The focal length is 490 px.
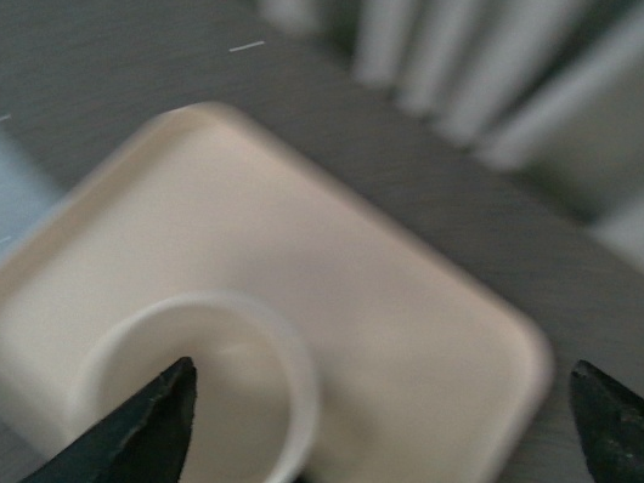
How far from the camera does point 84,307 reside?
308mm

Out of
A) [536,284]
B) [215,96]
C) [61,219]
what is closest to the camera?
[536,284]

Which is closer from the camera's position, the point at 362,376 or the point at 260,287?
the point at 362,376

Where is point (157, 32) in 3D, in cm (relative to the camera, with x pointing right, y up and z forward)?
(-12.9, 16.4, 39.2)

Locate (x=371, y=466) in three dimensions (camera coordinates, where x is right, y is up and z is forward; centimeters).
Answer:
(2.8, -12.6, 26.4)

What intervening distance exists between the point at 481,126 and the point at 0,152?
344 millimetres

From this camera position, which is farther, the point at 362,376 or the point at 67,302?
the point at 67,302

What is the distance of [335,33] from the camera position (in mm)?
382

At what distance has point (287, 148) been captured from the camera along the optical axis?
1.130 ft

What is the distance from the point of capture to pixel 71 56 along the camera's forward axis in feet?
1.269

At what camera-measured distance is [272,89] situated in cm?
36.5

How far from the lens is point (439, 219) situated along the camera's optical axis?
0.320 m

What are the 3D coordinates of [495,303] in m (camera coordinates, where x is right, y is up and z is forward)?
(0.108, -0.039, 0.296)

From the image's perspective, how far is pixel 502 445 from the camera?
265mm

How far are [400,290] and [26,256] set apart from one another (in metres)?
0.244

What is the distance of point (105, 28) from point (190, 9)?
6.8 centimetres

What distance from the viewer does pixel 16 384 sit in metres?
0.294

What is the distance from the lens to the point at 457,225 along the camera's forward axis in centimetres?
31.8

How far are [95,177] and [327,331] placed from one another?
0.638ft

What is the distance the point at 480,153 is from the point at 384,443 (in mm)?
204

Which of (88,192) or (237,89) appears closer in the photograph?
(88,192)

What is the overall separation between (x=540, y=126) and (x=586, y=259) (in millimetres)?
101

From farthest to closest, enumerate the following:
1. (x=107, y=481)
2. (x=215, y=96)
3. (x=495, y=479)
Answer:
1. (x=215, y=96)
2. (x=495, y=479)
3. (x=107, y=481)
